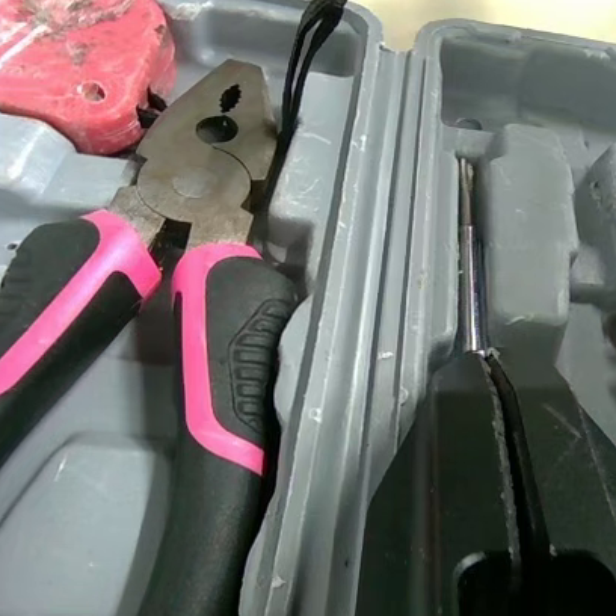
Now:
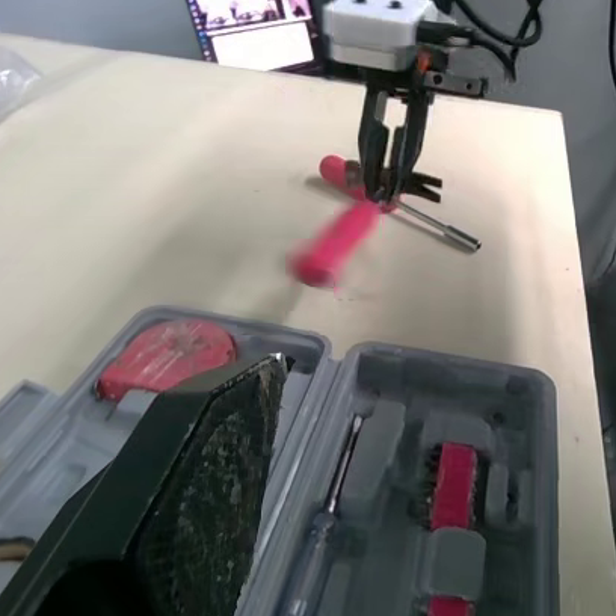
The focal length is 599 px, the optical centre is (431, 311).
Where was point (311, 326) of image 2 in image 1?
hidden
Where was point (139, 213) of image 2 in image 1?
out of view
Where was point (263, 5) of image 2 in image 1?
out of view
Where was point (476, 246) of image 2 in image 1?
out of view
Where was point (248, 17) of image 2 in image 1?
out of view
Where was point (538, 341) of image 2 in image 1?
out of view
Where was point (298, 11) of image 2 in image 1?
out of view
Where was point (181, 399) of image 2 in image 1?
on the gripper
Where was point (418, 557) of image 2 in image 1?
out of view
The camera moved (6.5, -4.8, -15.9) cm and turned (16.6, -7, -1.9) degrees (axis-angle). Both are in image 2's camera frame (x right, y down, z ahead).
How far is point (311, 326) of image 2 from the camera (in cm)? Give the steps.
In image 1: hidden, so can't triangulate
Estimated depth ≈ 37.5 cm
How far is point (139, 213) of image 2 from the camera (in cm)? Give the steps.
In image 1: out of view, so can't triangulate
Estimated depth ≈ 46.7 cm
